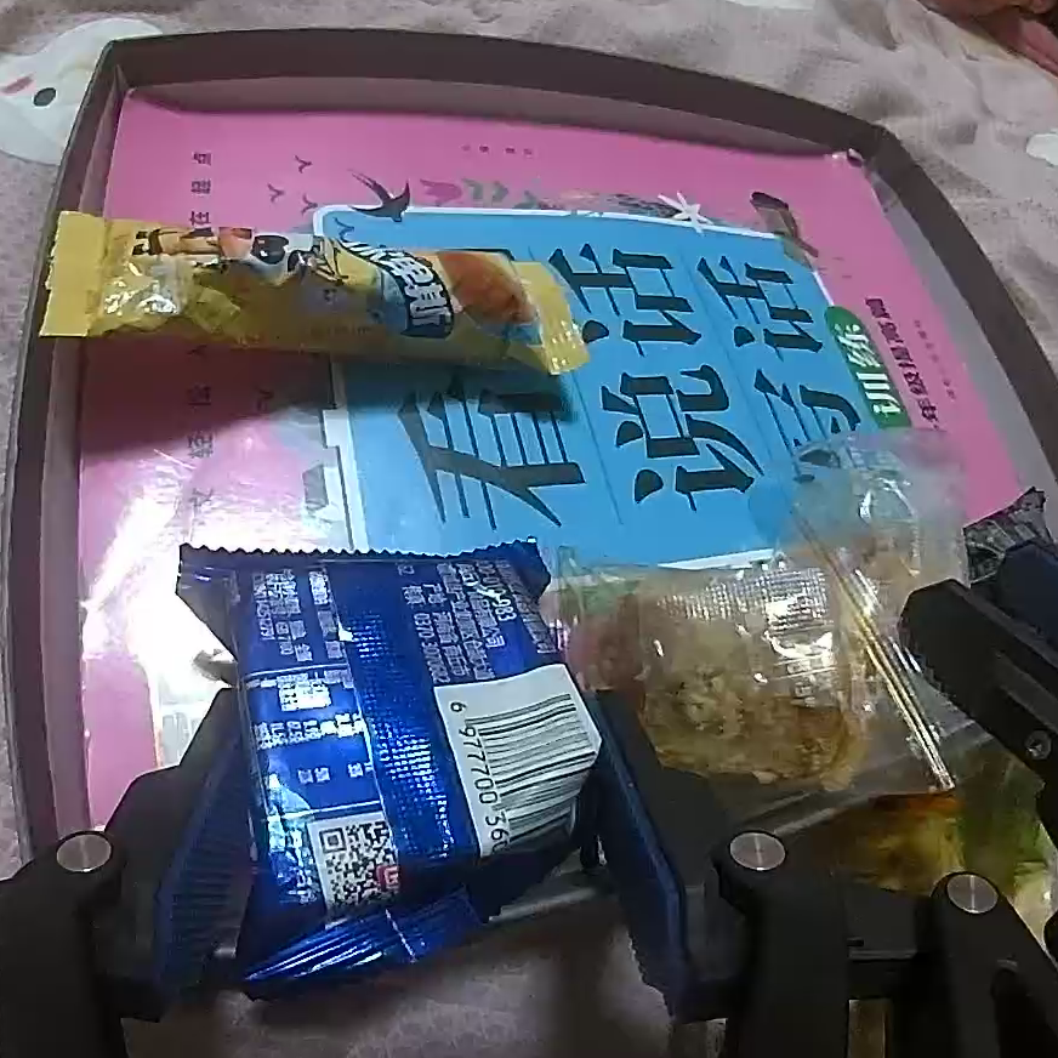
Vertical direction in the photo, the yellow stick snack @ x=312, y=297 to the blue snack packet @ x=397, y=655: down.
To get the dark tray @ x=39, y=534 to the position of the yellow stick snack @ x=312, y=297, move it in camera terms 0.05 meters right, 0.05 meters up and 0.02 meters forward.
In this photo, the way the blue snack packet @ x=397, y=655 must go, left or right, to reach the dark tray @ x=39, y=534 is left.
